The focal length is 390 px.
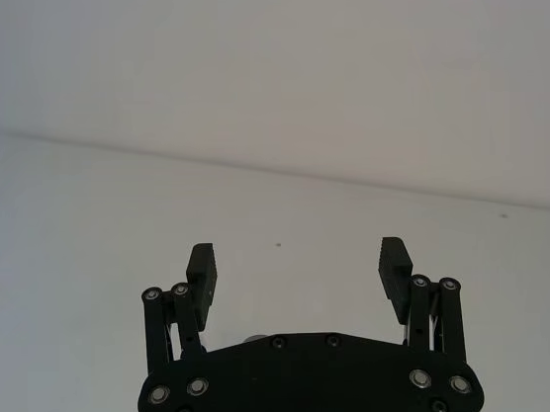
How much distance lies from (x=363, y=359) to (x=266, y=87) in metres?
0.426

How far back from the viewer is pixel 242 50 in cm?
47.0

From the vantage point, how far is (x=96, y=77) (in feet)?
1.778

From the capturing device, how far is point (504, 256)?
0.425m

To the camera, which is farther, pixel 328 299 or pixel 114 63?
pixel 114 63

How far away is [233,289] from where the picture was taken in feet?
1.231

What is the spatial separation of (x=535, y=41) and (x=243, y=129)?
1.146 feet

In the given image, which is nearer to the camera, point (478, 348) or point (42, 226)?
point (478, 348)

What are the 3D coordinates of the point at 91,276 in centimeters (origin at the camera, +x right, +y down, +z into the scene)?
(-18.2, 7.0, 38.7)

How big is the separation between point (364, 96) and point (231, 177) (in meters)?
0.208

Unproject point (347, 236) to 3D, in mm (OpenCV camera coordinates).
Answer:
(84, 35, 447)

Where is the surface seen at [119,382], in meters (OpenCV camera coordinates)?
(-0.117, 0.134, 0.295)

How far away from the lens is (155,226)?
1.486ft

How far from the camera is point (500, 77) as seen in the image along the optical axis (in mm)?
422

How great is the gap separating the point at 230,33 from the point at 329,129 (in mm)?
169

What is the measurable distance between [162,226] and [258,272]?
0.134 m

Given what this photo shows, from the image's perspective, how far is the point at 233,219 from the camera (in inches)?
18.38

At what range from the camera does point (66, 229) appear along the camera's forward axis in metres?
0.446

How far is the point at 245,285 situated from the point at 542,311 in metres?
0.284

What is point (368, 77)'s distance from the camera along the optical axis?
45.4 cm

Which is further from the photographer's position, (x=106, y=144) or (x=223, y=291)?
(x=106, y=144)
